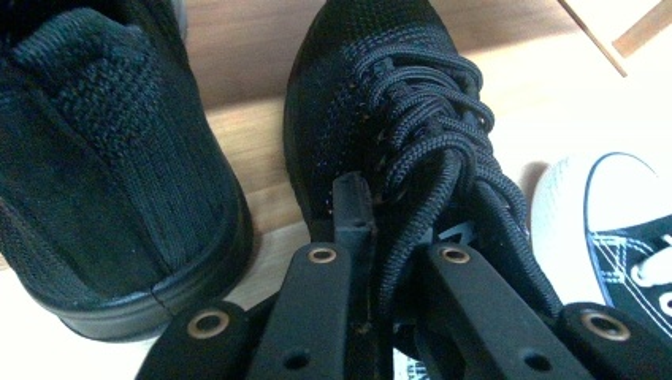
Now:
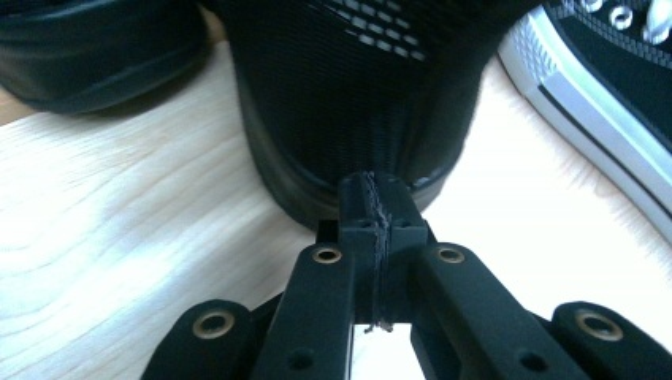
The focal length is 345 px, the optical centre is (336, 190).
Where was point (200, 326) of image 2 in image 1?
on the gripper
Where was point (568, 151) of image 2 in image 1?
out of view
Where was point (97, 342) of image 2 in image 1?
out of view
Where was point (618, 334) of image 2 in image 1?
on the gripper
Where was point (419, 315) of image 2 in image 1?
on the gripper
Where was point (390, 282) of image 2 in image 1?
moved
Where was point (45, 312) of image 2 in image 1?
out of view
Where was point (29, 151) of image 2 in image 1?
[60, 344]
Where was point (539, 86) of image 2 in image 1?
hidden
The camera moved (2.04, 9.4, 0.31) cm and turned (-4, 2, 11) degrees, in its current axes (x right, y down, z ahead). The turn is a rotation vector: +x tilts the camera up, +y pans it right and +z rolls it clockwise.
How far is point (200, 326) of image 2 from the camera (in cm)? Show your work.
Same point in image 1: it moves with the camera, so can't triangulate
Estimated depth: about 5.8 cm
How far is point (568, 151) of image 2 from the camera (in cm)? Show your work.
Same point in image 1: out of view, so can't triangulate
Estimated depth: about 18.3 cm
